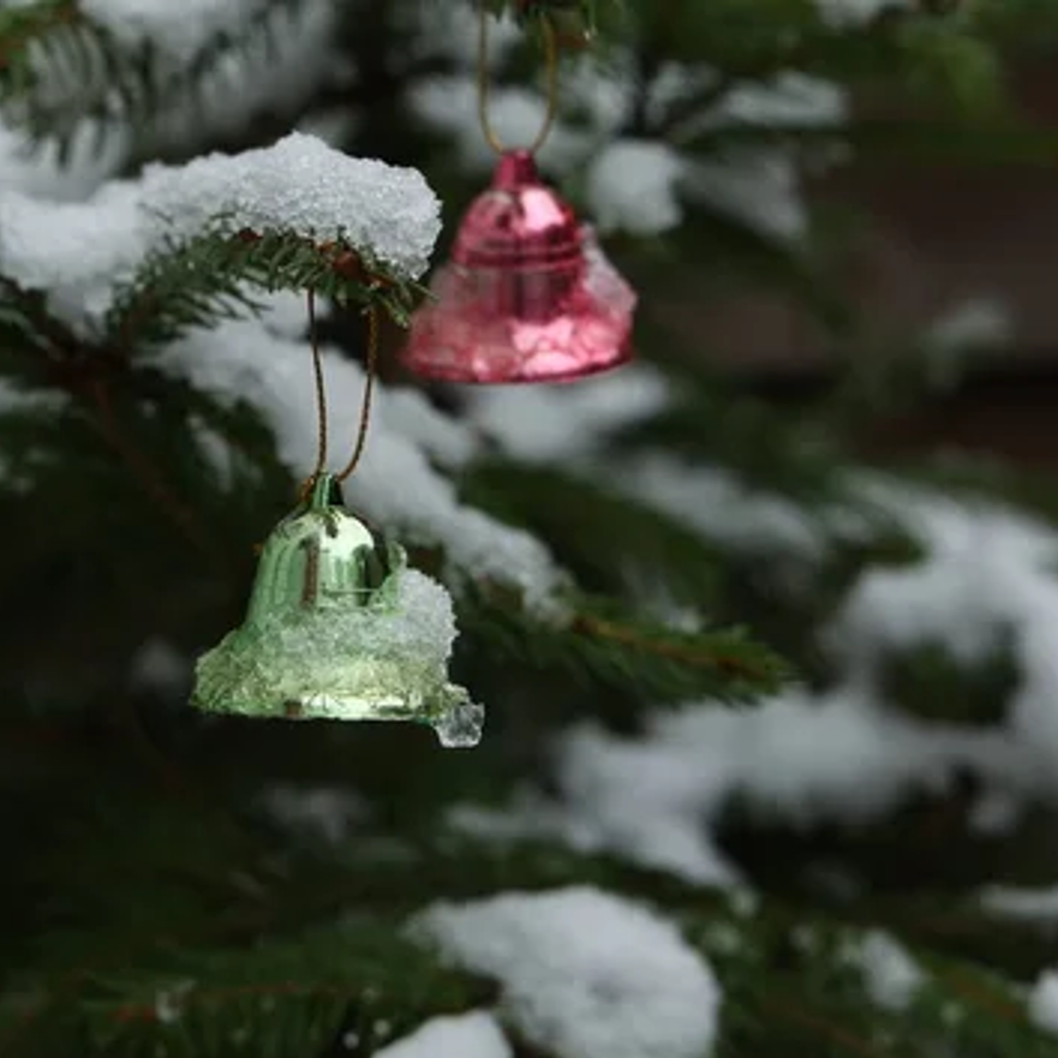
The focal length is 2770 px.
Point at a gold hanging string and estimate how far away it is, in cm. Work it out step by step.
Location: (321, 398)
Edge pixels: (309, 494), (315, 288)
Apparent span = √((315 - 309)² + (494 - 288)²) = 206 px
Actual span ≈ 3.6 cm
Depth = focal length · actual span / apparent span = 2770 · 3.6 / 206 = 48.4 cm
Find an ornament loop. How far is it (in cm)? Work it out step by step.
Location: (324, 396)
Edge pixels: (306, 497), (366, 309)
Apparent span = √((366 - 306)² + (497 - 309)²) = 197 px
Actual span ≈ 3.5 cm
Depth = focal length · actual span / apparent span = 2770 · 3.5 / 197 = 49.2 cm
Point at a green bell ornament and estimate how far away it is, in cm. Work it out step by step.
Location: (339, 632)
Edge pixels: (255, 593), (482, 709)
Apparent span = √((482 - 255)² + (709 - 593)²) = 255 px
Actual span ≈ 4.4 cm
Depth = focal length · actual span / apparent span = 2770 · 4.4 / 255 = 47.8 cm
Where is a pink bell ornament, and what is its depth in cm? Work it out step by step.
Location: (521, 294)
Edge pixels: (482, 384), (563, 198)
Apparent span = √((563 - 482)² + (384 - 198)²) = 203 px
Actual span ≈ 4.1 cm
Depth = focal length · actual span / apparent span = 2770 · 4.1 / 203 = 55.9 cm
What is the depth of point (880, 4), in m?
0.630
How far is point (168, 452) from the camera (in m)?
0.563
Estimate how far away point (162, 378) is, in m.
0.550
